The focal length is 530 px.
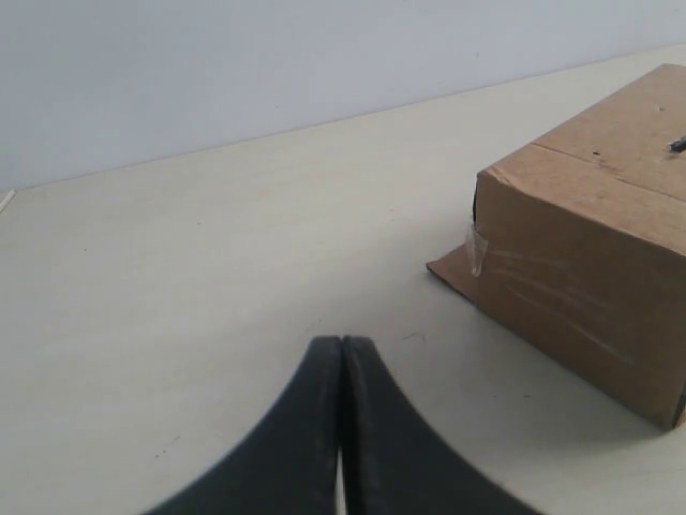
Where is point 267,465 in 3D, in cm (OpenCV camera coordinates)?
(-1.0, 3.0, 6.9)

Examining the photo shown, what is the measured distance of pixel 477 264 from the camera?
0.336 meters

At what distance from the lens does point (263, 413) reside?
0.327 m

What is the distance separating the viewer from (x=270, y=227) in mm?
496

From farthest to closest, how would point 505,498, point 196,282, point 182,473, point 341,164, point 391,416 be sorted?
point 341,164, point 196,282, point 182,473, point 391,416, point 505,498

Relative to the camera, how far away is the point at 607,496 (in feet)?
0.826

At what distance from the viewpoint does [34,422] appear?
0.356 meters

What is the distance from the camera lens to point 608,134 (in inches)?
12.41

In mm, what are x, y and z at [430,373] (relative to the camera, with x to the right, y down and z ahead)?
(55, 87, 327)

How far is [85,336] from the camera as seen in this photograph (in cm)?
41.9

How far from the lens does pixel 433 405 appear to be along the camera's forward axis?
1.013 ft

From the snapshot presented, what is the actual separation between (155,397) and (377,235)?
0.214 m

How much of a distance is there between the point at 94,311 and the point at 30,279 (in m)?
0.107

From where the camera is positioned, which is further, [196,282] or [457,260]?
[196,282]

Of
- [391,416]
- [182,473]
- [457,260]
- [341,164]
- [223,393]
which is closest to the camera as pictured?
[391,416]

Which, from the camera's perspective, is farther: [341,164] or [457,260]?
[341,164]

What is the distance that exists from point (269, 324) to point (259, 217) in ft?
0.502

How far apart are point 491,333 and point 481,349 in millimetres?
15

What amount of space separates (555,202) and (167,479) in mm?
262

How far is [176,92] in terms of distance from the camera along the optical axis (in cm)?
62.5

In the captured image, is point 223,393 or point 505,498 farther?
point 223,393

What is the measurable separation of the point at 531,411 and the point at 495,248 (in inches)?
3.67

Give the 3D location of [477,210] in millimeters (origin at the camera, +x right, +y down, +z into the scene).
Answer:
(82, -14, 316)
